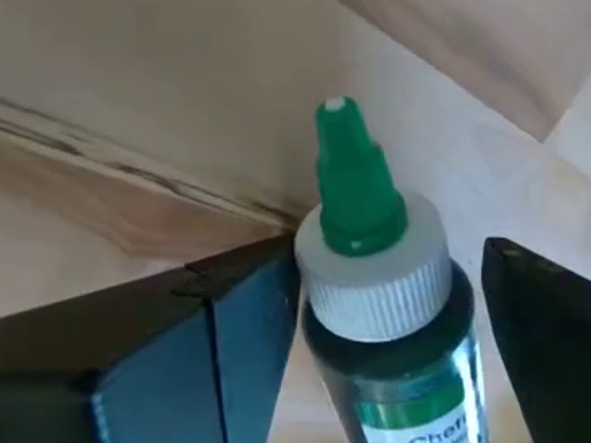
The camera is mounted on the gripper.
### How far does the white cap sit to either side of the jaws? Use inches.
left 0.2 in

